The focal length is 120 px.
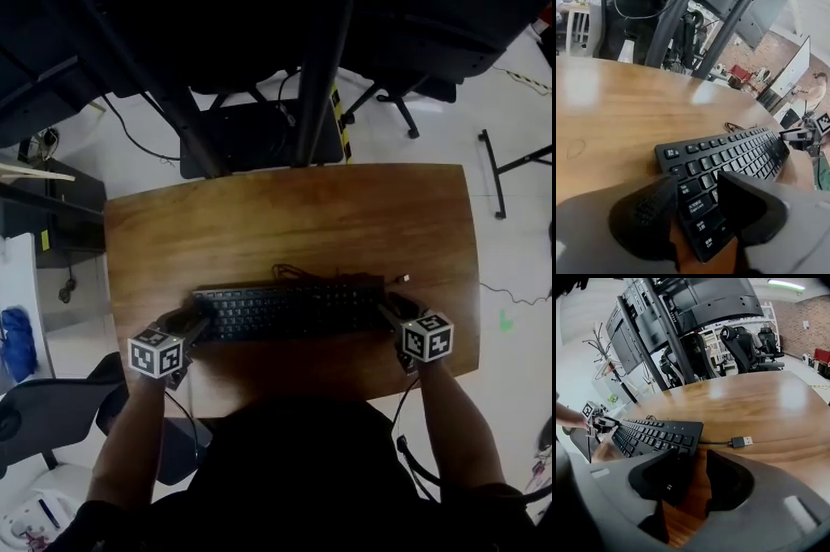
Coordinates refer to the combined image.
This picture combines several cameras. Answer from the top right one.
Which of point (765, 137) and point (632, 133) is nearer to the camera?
point (632, 133)

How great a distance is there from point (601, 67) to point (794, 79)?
247.0 centimetres

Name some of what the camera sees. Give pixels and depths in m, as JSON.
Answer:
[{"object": "keyboard", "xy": [727, 158], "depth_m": 0.162}]

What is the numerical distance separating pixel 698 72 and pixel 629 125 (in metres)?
0.362

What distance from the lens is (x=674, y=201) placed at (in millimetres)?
101

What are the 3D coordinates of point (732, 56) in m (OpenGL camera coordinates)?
(1.453, 2.922, -3.508)

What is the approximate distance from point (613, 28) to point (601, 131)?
0.816 m

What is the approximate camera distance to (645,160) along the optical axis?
0.473 ft

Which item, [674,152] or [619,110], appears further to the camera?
[619,110]

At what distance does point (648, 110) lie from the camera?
7.68 inches

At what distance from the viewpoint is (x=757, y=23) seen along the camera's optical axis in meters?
0.394

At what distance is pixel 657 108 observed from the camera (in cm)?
20.9

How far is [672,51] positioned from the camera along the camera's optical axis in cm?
159.1

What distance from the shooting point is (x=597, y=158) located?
115mm

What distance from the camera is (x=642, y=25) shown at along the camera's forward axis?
500mm

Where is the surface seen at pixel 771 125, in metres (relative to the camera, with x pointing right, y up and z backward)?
(0.381, 0.045, -0.496)

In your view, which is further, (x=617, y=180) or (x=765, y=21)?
(x=765, y=21)

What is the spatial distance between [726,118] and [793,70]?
182.6 centimetres
